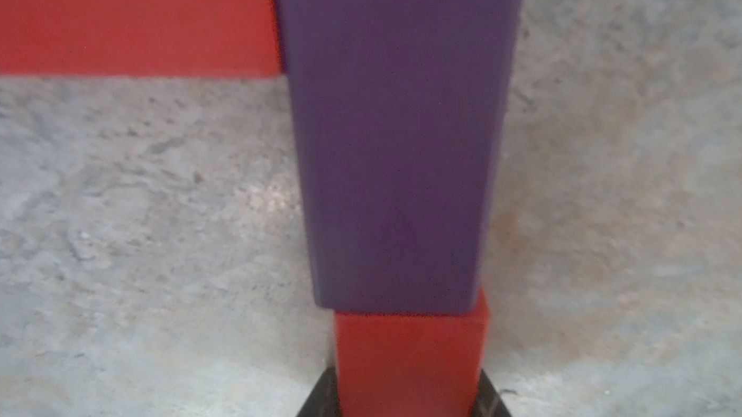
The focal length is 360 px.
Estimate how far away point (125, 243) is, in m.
0.08
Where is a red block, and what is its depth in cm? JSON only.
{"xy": [408, 361], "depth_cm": 7.2}
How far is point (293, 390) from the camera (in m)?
0.10
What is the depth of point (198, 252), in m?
0.08
